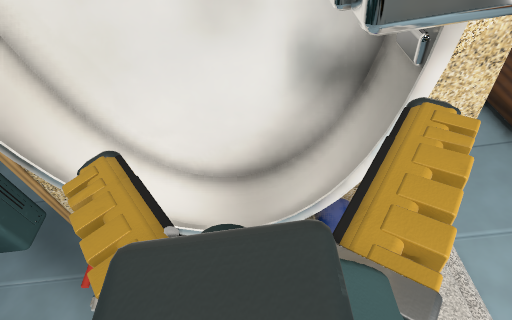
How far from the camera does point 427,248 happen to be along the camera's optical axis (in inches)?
2.86

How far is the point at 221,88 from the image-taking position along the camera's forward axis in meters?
0.414

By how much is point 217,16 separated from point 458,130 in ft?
1.023

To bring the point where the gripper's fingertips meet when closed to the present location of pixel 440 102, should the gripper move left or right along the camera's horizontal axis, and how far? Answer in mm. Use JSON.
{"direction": "right", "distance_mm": 63}

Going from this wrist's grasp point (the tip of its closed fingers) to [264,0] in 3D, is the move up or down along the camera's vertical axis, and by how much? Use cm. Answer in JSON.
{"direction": "up", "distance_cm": 17.3}

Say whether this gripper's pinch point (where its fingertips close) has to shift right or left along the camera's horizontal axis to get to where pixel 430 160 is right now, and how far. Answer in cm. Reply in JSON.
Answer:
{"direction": "right", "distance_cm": 4.9}

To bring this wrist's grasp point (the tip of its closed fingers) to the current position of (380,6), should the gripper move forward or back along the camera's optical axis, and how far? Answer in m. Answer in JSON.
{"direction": "forward", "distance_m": 0.025}

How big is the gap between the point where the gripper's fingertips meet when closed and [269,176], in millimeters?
399

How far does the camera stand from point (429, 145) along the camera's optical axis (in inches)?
3.67

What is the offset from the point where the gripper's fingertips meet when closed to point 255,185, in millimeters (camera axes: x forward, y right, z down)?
(396, -3, 48)

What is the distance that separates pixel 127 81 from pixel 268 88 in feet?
0.618

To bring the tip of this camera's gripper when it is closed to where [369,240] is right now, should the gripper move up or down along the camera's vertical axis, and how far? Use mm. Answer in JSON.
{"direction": "down", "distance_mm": 24}

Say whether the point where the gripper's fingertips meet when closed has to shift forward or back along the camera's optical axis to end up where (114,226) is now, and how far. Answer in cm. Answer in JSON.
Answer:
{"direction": "back", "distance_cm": 3.6}

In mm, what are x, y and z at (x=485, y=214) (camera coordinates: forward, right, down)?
(808, 613, 146)

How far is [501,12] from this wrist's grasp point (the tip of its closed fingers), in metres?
0.152

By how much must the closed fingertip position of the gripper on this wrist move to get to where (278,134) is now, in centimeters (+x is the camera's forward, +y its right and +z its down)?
(34.9, 3.4, -3.7)

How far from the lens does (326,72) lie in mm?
403

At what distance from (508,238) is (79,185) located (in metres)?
0.967

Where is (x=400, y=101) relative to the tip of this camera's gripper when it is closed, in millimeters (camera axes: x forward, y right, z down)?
(200, 156, -61)

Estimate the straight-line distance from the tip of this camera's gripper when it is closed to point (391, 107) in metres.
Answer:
0.271
